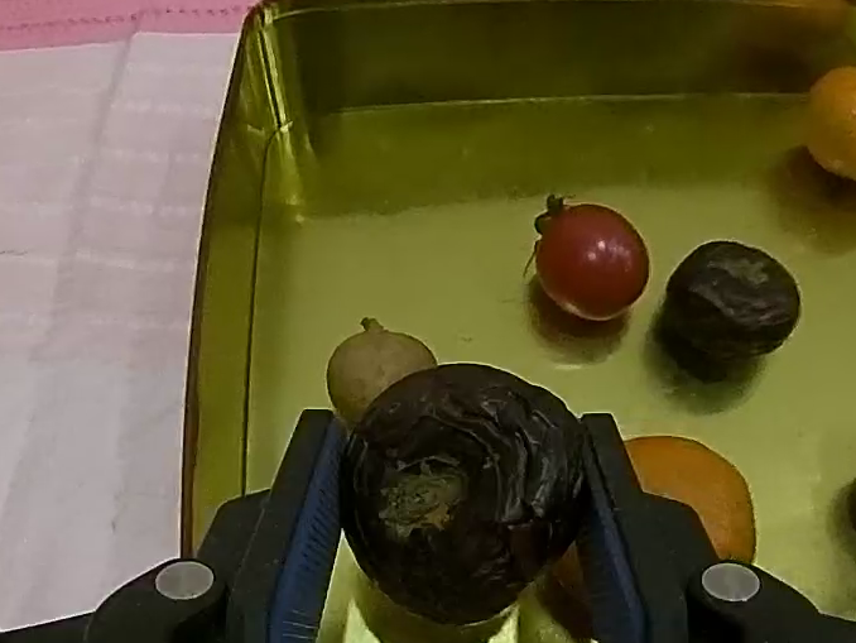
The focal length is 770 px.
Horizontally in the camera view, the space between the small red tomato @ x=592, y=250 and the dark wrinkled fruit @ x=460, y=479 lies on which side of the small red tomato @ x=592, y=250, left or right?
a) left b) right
a
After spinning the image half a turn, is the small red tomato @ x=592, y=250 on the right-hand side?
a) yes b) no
b
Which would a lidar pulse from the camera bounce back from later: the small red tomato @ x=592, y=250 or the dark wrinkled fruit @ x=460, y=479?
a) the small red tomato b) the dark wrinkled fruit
a
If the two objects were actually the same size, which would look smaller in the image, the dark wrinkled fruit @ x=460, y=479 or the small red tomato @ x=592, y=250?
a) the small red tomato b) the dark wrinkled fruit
a
